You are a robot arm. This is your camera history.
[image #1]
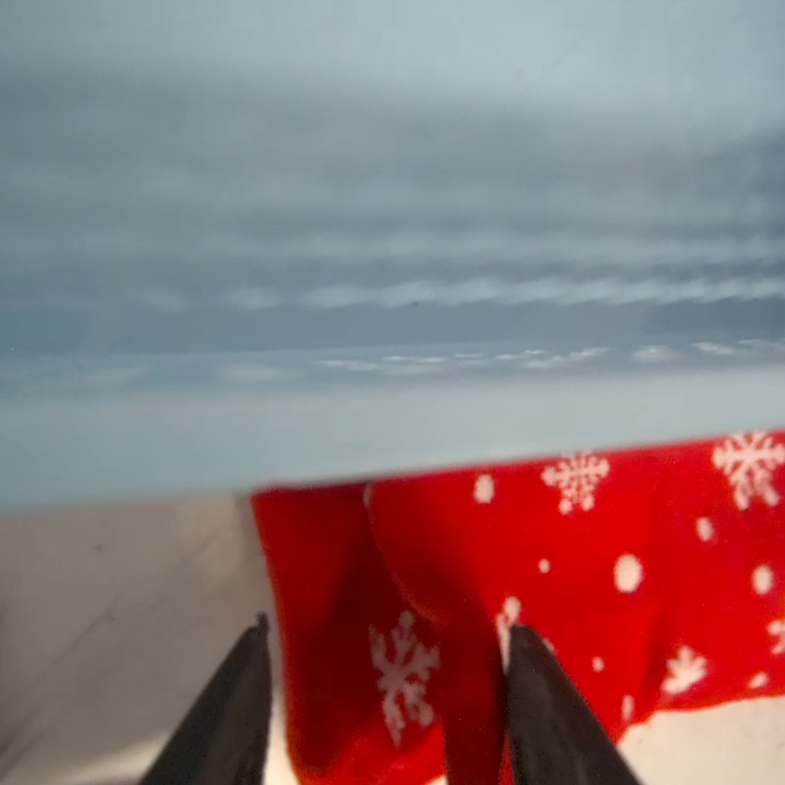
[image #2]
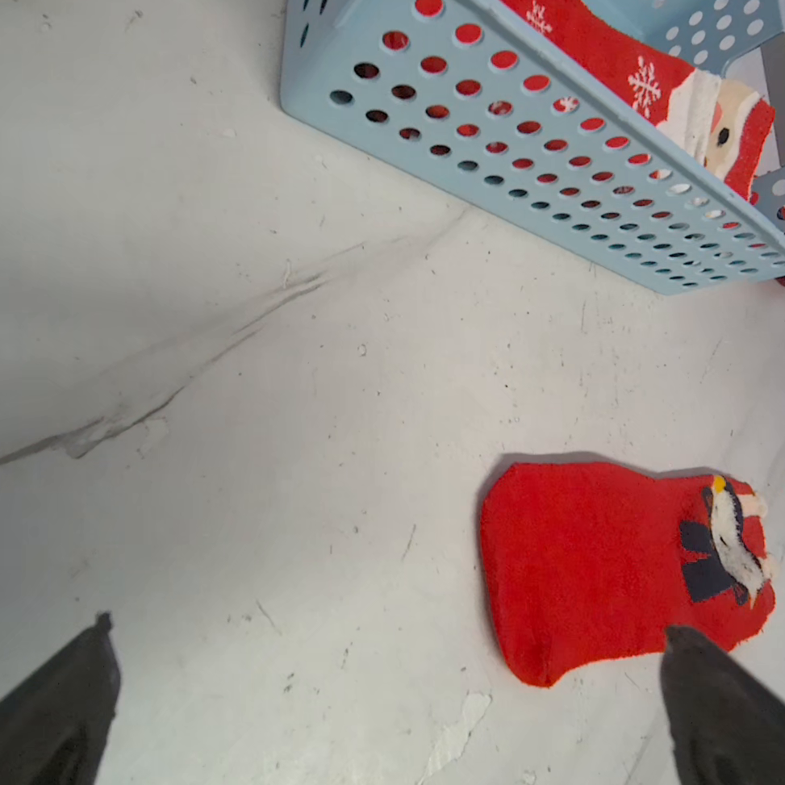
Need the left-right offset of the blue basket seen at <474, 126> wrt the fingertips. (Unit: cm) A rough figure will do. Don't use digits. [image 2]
right: three centimetres
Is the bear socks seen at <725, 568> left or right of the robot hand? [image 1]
right
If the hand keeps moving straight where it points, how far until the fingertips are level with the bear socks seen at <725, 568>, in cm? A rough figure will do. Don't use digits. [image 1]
three centimetres
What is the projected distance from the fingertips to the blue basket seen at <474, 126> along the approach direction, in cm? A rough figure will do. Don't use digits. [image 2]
fifteen centimetres
